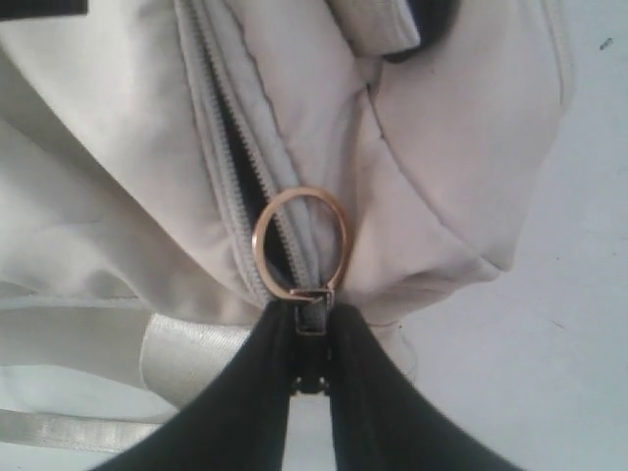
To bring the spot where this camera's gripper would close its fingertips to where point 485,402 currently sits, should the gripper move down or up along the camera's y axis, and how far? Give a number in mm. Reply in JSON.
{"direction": "down", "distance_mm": 72}

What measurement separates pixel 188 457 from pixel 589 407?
0.265 m

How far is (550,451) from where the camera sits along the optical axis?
26.3 cm

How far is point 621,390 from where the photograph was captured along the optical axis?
253 mm

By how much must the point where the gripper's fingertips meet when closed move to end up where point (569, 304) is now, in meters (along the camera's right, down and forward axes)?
(0.135, 0.015, 0.136)

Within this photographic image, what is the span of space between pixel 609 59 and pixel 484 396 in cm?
18.8

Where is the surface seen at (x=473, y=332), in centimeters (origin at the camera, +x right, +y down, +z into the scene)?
(8.9, 6.5, 26.8)

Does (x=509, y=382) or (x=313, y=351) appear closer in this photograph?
(x=313, y=351)

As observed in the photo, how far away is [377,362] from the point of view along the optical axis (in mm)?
89

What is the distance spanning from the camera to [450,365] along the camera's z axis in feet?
0.891

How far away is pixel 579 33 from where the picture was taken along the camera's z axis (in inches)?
9.76

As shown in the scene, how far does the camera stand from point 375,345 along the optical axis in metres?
0.096

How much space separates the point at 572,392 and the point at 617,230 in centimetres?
8.8

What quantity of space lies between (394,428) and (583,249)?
225mm

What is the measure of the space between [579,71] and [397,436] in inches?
9.58

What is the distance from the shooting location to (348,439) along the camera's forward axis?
84mm

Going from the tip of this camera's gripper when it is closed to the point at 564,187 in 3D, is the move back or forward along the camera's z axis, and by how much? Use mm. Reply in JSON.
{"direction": "forward", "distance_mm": 133}

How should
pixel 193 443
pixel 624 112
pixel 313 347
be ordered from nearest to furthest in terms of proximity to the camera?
1. pixel 193 443
2. pixel 313 347
3. pixel 624 112

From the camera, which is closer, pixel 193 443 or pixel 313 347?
pixel 193 443

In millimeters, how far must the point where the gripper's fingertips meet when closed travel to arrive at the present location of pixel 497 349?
182

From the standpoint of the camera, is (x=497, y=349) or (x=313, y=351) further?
(x=497, y=349)

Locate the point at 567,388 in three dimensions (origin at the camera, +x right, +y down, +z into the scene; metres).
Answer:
(0.135, 0.092, 0.259)

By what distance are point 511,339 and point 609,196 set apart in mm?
89

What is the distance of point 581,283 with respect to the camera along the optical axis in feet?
0.835

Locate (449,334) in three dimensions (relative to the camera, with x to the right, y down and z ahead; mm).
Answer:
(76, 67, 271)

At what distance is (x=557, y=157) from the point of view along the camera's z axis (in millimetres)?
253

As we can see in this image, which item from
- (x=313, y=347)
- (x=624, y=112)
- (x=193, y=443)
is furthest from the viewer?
(x=624, y=112)
